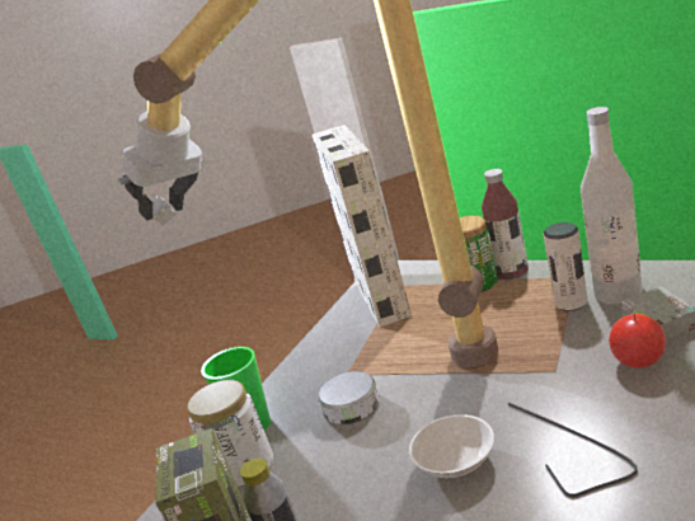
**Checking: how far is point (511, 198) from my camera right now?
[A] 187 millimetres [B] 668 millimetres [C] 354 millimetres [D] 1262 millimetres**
[D]

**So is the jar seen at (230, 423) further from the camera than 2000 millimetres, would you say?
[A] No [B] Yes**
[A]

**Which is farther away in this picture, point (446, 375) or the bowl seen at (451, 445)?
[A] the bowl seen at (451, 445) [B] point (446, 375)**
[B]

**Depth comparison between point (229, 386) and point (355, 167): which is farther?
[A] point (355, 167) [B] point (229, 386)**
[A]

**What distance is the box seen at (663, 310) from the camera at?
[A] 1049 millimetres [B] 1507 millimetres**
[A]

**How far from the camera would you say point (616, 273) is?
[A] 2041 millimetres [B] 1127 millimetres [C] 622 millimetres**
[B]

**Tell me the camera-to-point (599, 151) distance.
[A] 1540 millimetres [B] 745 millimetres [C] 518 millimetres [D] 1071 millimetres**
[D]

